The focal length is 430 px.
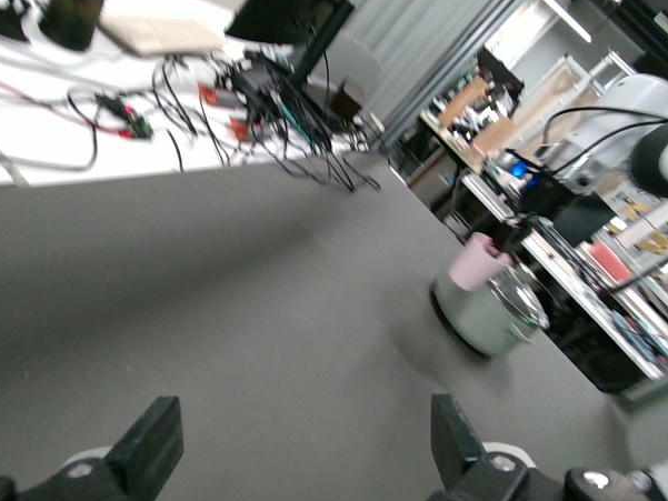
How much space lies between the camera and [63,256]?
0.47 metres

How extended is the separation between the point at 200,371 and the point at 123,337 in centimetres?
8.9

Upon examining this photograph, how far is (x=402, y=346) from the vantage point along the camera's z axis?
0.79 m

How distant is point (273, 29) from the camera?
960 millimetres

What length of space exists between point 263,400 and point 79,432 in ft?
0.66

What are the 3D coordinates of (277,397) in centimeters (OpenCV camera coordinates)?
(-6.9, 18.0, 52.3)

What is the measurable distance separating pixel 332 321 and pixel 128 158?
0.40 meters

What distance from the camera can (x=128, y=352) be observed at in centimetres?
43.8

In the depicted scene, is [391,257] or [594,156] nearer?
[594,156]

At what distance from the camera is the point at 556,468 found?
86.1 centimetres

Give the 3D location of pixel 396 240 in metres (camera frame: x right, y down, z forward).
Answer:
(0.160, -0.025, 1.112)

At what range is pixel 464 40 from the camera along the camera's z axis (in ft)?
4.53

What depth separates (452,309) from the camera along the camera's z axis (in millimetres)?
957

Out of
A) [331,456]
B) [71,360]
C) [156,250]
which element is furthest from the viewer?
[156,250]

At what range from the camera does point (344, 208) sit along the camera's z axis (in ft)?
3.40

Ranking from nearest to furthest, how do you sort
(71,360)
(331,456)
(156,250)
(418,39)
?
(71,360), (331,456), (156,250), (418,39)

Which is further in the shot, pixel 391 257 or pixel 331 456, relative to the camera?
pixel 391 257

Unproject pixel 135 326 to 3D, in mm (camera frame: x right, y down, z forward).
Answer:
(-215, 82, 463)

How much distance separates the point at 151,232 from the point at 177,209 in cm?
7.5

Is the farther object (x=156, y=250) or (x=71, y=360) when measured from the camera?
(x=156, y=250)

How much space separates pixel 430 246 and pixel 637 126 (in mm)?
660

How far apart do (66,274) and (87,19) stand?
1.687 feet

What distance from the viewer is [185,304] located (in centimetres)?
52.7
